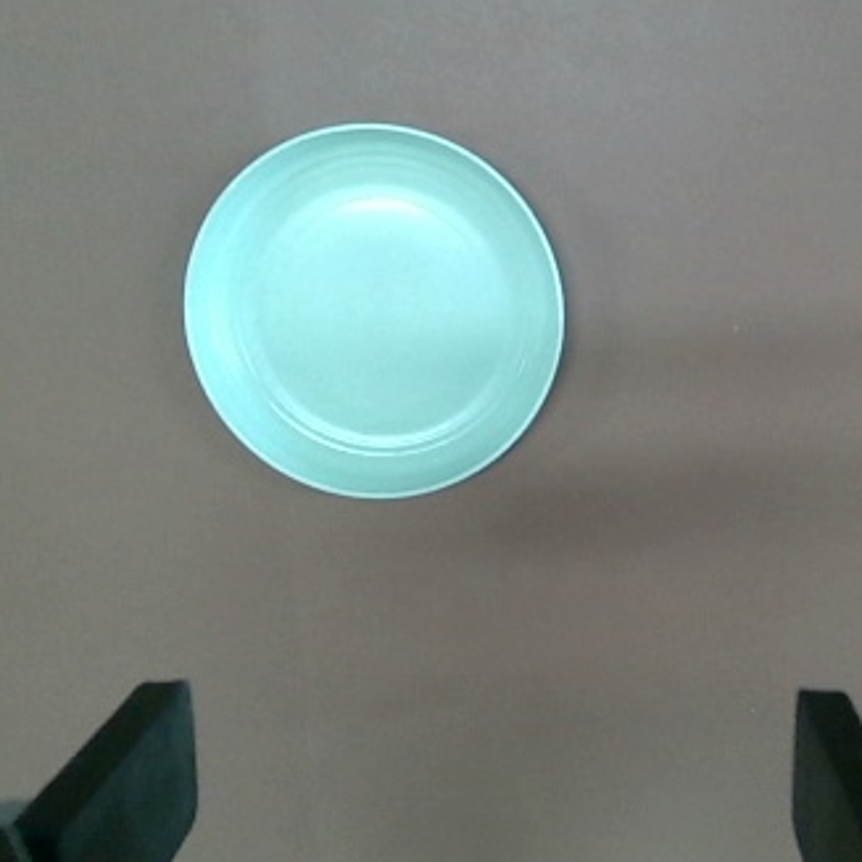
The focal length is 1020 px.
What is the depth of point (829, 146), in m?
0.539
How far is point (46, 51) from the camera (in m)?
0.535
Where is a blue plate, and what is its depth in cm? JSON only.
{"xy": [373, 293], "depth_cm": 55.2}
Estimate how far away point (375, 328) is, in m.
0.555
